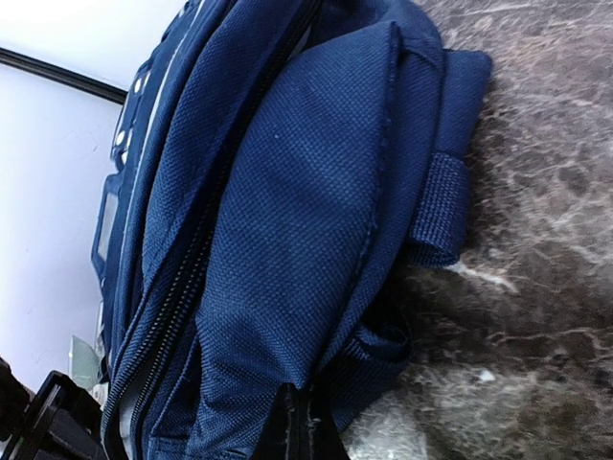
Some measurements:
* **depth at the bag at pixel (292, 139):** 8.0 centimeters.
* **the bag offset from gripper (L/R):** 0.2 centimeters to the left.
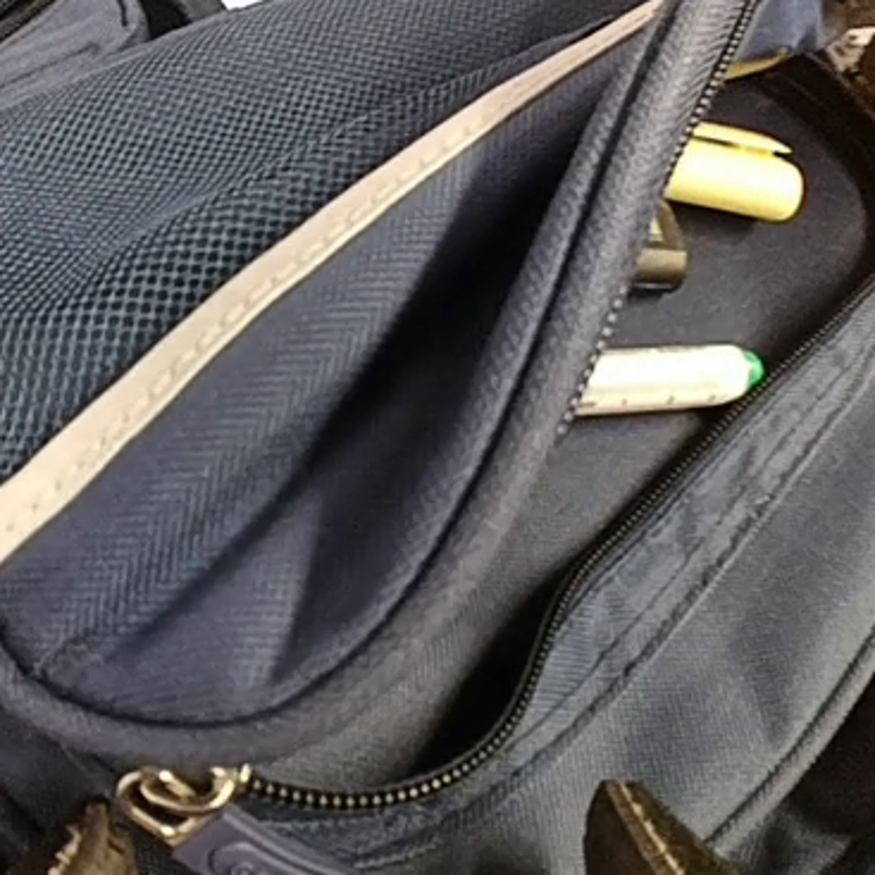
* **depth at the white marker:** 14.1 centimeters.
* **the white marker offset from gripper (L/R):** 5.1 centimeters to the right.
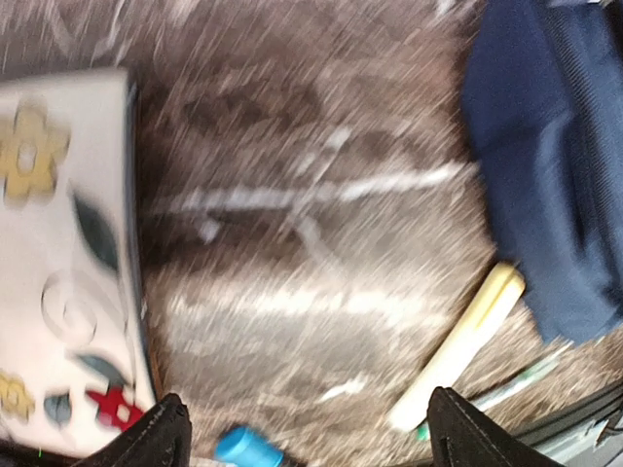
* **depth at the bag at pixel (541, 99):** 10.5 centimeters.
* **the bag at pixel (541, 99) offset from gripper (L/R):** 9.5 centimeters to the right.
